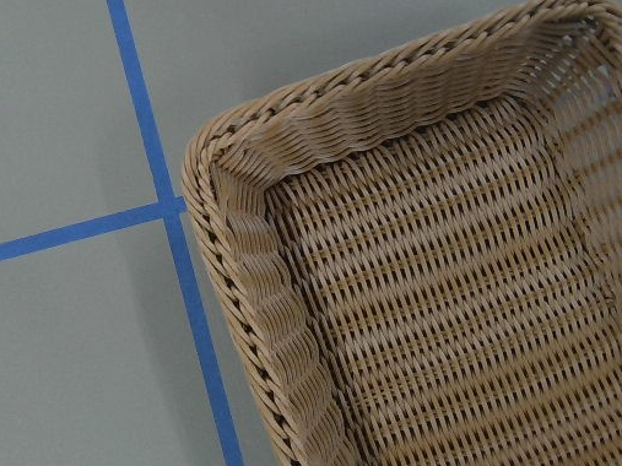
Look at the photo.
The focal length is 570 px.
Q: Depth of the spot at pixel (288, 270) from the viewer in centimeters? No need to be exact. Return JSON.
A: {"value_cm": 33}
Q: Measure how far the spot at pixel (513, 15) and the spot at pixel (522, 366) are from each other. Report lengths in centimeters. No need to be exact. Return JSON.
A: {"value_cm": 19}
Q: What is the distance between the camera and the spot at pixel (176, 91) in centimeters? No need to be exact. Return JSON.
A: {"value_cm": 35}
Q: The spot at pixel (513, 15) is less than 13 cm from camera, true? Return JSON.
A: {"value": false}
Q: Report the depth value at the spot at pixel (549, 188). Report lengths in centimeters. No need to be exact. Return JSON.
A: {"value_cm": 34}
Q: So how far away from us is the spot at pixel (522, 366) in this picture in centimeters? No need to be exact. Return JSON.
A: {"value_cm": 33}
